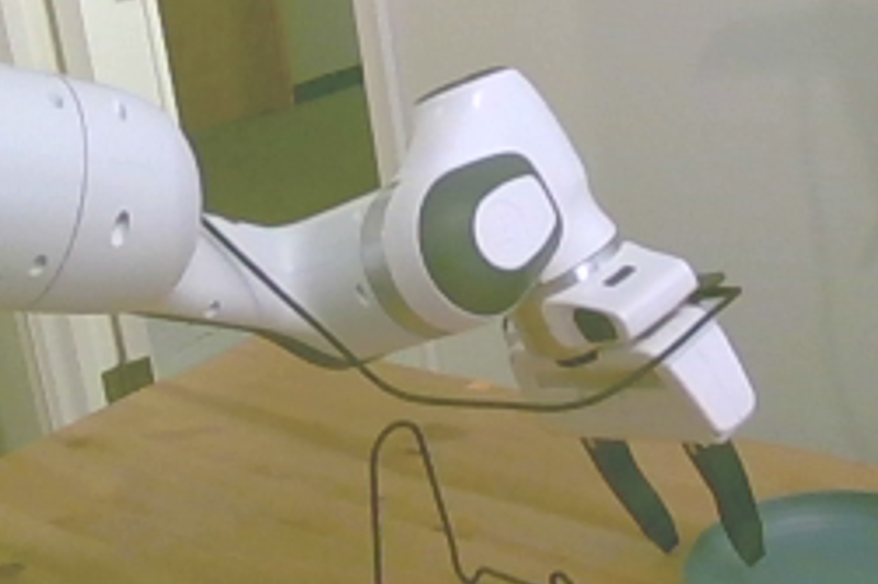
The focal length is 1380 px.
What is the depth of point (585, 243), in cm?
83.5
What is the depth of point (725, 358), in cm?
80.3
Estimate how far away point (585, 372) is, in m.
0.89
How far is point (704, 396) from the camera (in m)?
0.79
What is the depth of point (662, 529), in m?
0.93
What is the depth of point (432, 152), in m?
0.79
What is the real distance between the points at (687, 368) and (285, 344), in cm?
23.8
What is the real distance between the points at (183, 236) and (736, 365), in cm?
35.0
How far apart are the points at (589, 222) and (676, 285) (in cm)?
6.9
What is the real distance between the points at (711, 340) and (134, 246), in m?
0.36
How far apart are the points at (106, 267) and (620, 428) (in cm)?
40.1
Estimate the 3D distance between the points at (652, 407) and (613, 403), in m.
0.04
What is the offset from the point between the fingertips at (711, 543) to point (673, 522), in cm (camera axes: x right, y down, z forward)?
-2.0, -0.5, 3.6
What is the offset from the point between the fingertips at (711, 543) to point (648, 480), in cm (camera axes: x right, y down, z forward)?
-3.7, -3.4, 3.1
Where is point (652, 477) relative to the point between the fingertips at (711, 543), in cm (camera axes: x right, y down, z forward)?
-3.4, -3.6, 3.2
